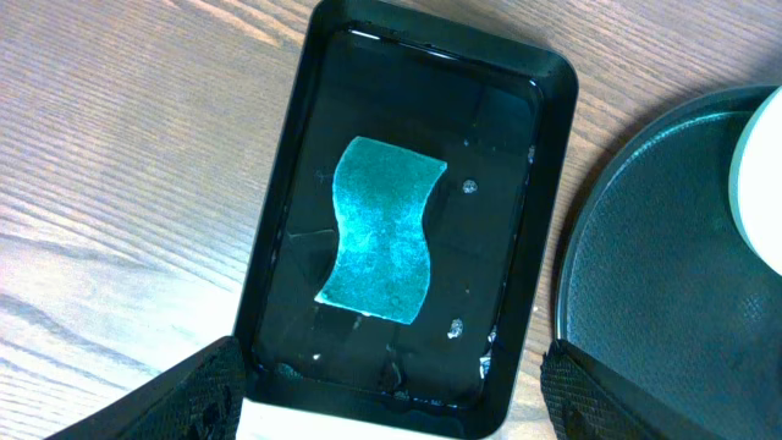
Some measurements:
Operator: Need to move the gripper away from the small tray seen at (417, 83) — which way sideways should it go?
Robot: Left
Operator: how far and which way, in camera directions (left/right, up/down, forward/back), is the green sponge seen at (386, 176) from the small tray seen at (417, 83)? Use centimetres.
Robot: Left 2.3 cm / down 7.0 cm / back 0.4 cm
